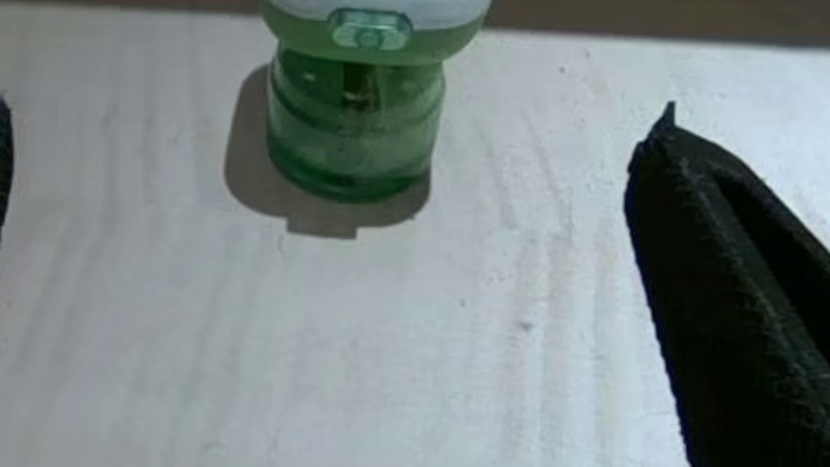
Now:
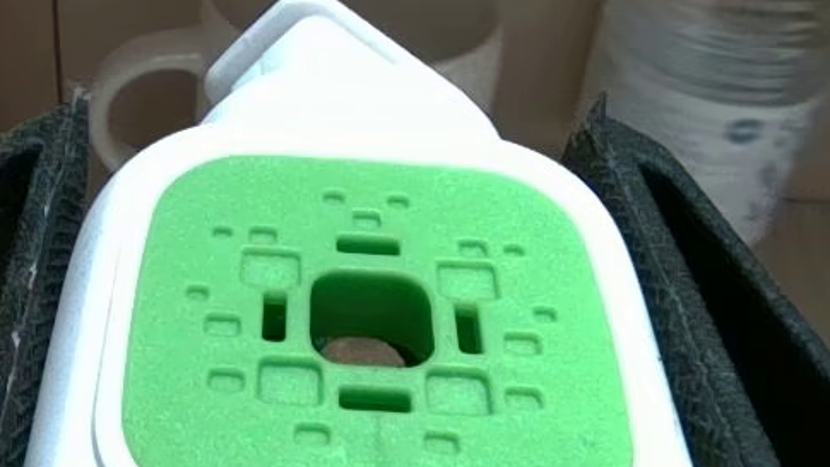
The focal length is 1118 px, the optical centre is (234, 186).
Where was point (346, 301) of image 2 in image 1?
moved
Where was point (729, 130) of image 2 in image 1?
out of view
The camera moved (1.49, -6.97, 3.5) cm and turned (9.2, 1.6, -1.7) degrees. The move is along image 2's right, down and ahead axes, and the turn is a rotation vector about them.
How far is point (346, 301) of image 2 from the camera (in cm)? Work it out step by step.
Match in image 1: it moved, so can't triangulate
Estimated depth ~ 8.4 cm
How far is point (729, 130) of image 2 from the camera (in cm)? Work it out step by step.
Match in image 1: out of view, so can't triangulate
Estimated depth ~ 30.9 cm
